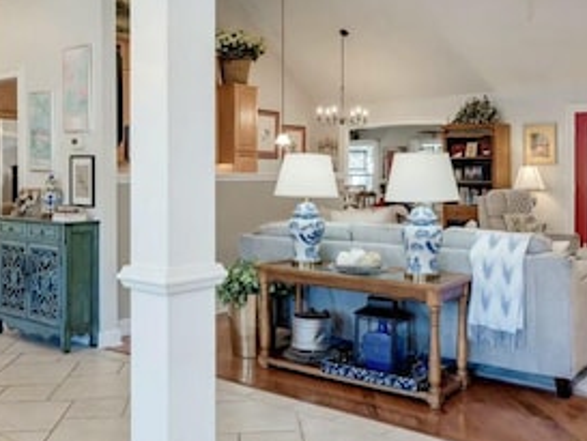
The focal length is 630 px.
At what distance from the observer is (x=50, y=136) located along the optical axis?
5063 mm

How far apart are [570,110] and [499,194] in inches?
63.7

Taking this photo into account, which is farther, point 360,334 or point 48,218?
point 48,218

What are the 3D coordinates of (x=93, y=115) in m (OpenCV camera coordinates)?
(-1.45, -0.78, 4.68)

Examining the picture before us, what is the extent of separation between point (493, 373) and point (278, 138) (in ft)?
18.1

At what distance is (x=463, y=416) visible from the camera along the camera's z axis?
3.29 m

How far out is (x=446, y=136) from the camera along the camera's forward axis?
9.25 metres

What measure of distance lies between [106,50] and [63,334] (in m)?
2.04

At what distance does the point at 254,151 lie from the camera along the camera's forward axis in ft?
24.0

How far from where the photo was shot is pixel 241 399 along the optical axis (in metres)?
3.63

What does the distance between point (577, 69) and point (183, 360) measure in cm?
756

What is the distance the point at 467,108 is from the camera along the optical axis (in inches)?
349

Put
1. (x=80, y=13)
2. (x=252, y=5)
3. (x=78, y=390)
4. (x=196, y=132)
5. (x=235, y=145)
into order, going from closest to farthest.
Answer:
(x=196, y=132) < (x=78, y=390) < (x=80, y=13) < (x=235, y=145) < (x=252, y=5)

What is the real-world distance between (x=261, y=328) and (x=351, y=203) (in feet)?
18.4

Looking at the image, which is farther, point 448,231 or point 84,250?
point 84,250

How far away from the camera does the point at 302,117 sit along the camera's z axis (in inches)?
391

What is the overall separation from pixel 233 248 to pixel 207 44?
191 inches

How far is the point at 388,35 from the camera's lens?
833 centimetres

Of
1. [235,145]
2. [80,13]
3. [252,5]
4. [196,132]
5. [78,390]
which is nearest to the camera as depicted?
[196,132]

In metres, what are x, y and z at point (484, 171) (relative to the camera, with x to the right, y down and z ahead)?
(2.80, -0.74, 9.07)

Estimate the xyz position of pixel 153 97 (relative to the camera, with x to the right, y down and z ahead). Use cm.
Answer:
(-39, -35, 180)

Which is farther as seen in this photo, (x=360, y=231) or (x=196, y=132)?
(x=360, y=231)

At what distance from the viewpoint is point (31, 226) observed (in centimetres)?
481
